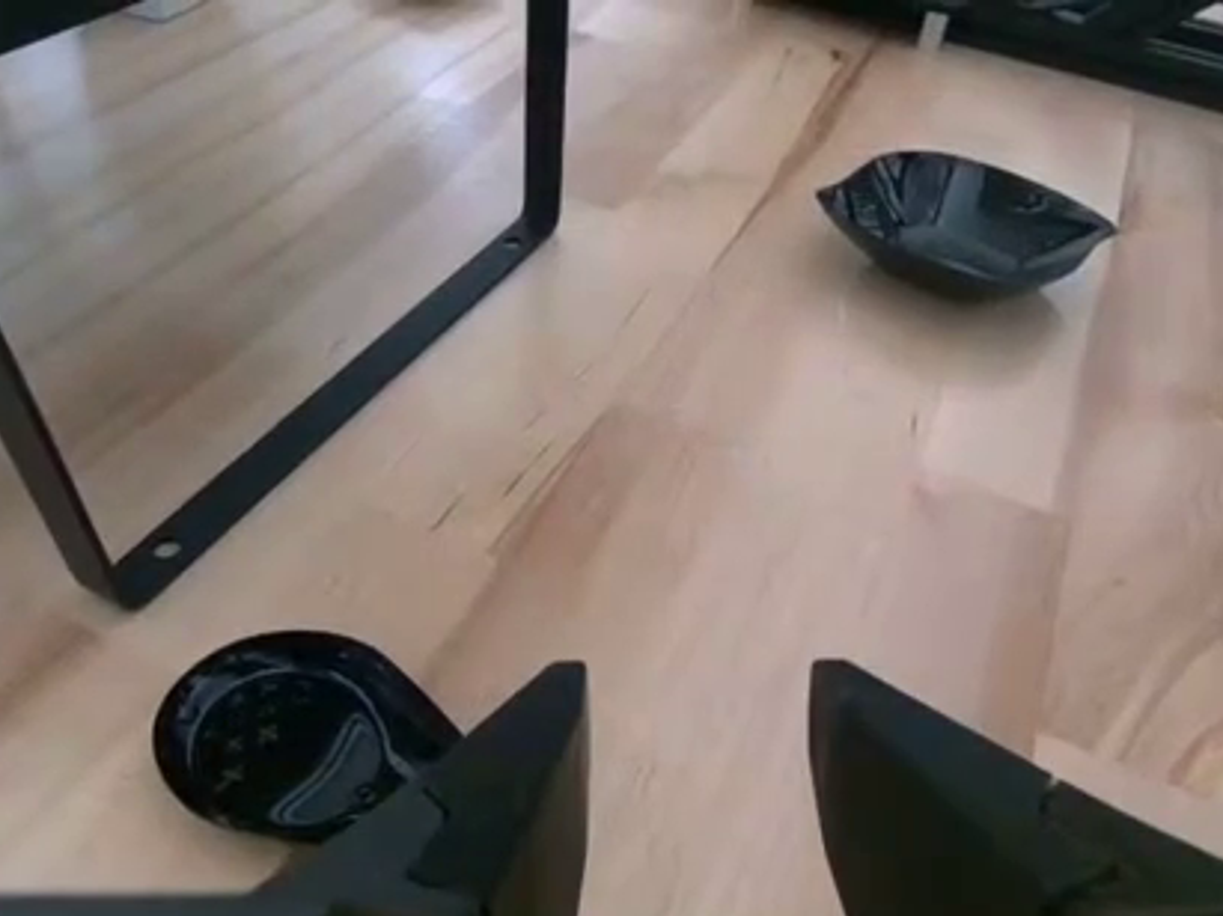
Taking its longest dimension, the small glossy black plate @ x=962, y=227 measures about 0.093 meters.
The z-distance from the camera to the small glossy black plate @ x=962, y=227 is 0.360 meters.
